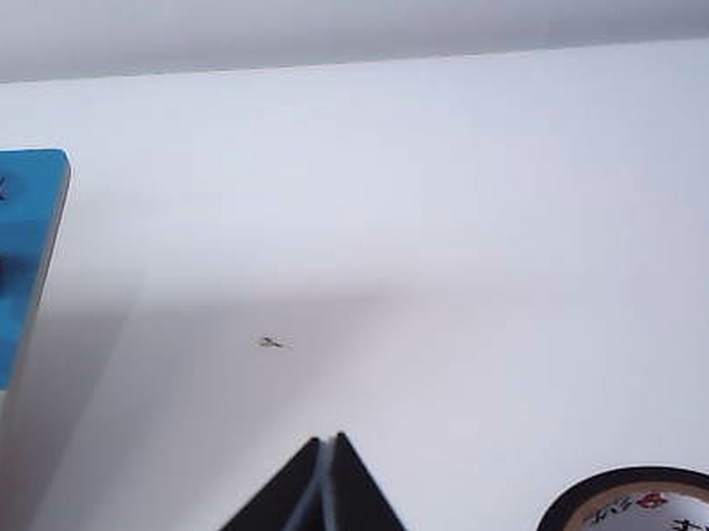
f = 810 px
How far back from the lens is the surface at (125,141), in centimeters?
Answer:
Around 45.3 centimeters.
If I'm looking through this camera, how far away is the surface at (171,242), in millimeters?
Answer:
Estimated at 353 millimeters.
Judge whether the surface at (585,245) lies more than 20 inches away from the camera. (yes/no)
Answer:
No
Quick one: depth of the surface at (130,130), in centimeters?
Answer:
About 46.5 centimeters.
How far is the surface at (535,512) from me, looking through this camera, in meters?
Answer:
The surface at (535,512) sits about 0.214 meters away.
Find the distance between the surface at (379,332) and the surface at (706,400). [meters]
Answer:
Roughly 0.109 meters.
